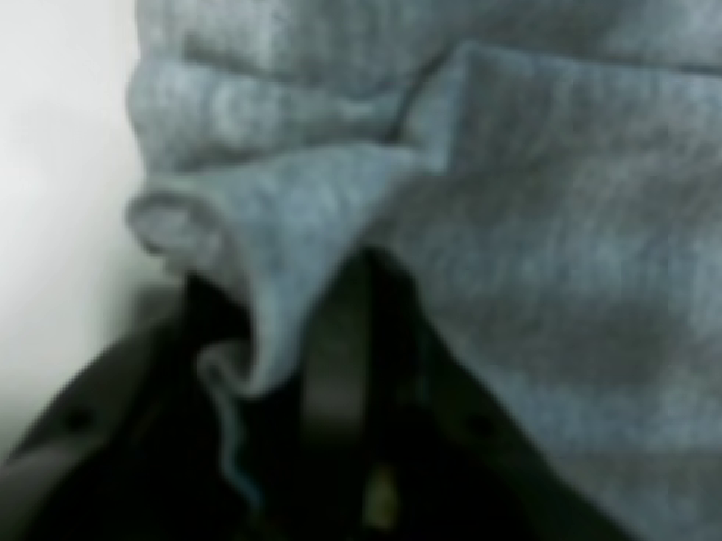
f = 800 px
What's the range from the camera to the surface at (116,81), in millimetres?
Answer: 136 millimetres or so.
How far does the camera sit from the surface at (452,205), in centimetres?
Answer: Looks like 13.8 centimetres.
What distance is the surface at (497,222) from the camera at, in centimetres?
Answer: Looks like 14.1 centimetres.
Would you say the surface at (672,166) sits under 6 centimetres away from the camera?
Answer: no
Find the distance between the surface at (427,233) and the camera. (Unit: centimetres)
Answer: The surface at (427,233) sits about 13.8 centimetres away.
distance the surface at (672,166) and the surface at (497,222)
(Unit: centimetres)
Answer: ~3.2 centimetres
